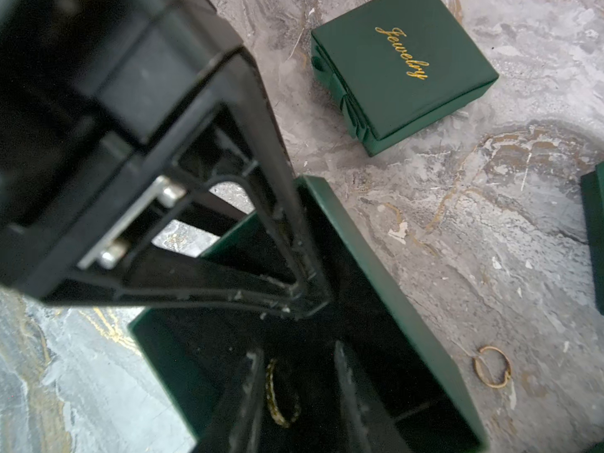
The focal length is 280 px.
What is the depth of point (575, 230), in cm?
18.0
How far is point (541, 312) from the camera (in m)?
0.169
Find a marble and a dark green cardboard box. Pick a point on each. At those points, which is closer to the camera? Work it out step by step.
Marble: at (595, 32), depth ≈ 21.4 cm
Dark green cardboard box: at (400, 65), depth ≈ 17.4 cm
Compare the depths: 17.4 < 21.4
Closer: dark green cardboard box
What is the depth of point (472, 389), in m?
0.161
